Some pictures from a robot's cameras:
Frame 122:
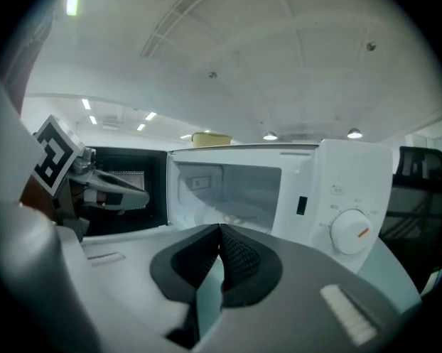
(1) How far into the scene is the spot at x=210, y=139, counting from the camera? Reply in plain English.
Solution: The camera depth at the spot at x=210, y=139 is 26.2 cm.
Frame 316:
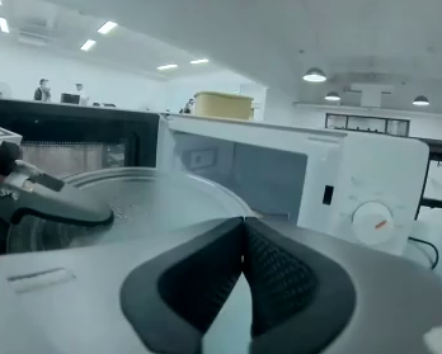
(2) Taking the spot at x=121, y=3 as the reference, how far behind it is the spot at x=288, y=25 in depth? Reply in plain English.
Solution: The spot at x=288, y=25 is more remote from the camera than the spot at x=121, y=3 by 115.8 cm.
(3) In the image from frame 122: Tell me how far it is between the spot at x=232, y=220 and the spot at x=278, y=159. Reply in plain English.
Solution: Taking depth into account, the spot at x=232, y=220 and the spot at x=278, y=159 are 25.9 cm apart.
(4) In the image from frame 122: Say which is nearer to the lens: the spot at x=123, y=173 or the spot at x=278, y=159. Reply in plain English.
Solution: When the spot at x=123, y=173 and the spot at x=278, y=159 are compared by distance to the camera, the closer is the spot at x=278, y=159.
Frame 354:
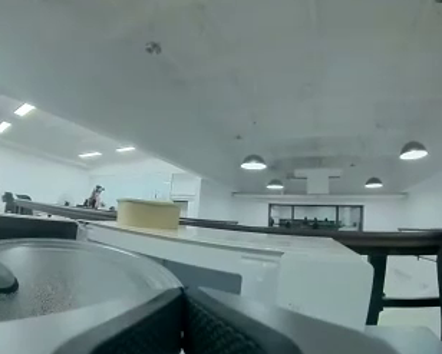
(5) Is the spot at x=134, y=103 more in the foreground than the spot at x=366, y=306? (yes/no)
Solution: No.
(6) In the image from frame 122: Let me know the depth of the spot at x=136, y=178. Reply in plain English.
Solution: Measured from the camera, the spot at x=136, y=178 is 25.3 cm away.
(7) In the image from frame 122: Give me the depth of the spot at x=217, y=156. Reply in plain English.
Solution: The camera sees the spot at x=217, y=156 at a depth of 18.9 cm.
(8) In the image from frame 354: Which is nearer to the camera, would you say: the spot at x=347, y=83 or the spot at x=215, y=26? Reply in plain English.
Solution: In the depth comparison of the spot at x=347, y=83 and the spot at x=215, y=26, the closer one is the spot at x=215, y=26.
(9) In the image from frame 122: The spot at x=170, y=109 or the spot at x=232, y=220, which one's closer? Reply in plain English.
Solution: Comparing how far the spot at x=232, y=220 and the spot at x=170, y=109 are from the camera, the nearer is the spot at x=232, y=220.
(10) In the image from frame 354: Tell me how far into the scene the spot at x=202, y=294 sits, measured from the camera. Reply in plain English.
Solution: From where the picture was taken, the spot at x=202, y=294 is about 9.5 cm away.
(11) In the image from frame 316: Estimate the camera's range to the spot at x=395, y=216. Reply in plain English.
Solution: Relative to the camera, the spot at x=395, y=216 sits at a depth of 14.3 cm.
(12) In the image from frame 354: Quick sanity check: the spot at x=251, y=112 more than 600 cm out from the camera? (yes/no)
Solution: No.
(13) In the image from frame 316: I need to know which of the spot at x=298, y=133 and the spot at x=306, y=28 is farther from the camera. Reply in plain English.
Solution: Comparing the spot at x=306, y=28 and the spot at x=298, y=133, the more distant object is the spot at x=306, y=28.
